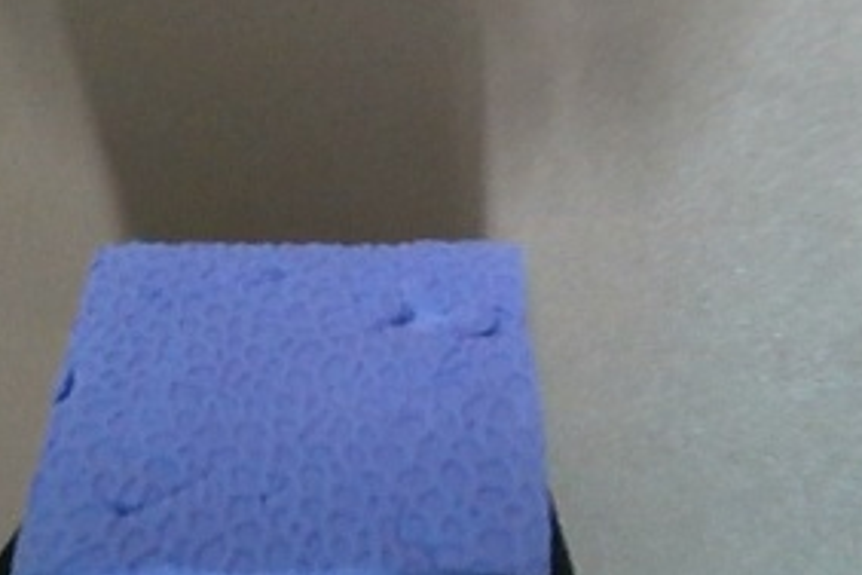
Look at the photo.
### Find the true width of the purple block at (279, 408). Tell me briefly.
roughly 2.2 in

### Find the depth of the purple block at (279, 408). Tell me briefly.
Maybe 5.4 in.

